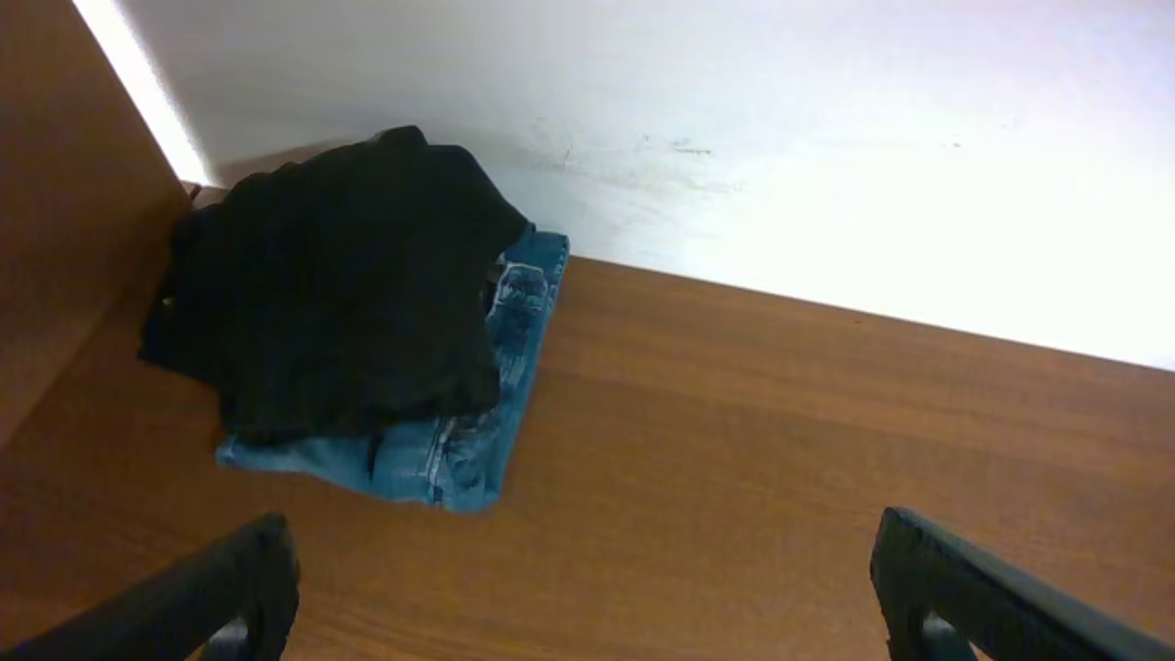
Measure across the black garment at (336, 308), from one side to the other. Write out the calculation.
Real size ≈ 21.8 cm
Edges: (308, 161), (361, 433)
Size in pixels = √((361 - 308)² + (433 - 161)²) = 277 px
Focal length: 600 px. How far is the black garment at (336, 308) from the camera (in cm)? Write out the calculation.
Distance from the camera = focal length · real size / size in pixels = 600 · 21.8 / 277 = 47.2 cm
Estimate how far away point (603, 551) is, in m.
0.50
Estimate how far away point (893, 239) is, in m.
0.59
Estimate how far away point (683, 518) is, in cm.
52.4
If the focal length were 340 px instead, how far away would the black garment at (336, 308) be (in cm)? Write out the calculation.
Distance from the camera = focal length · real size / size in pixels = 340 · 21.8 / 277 = 26.8 cm
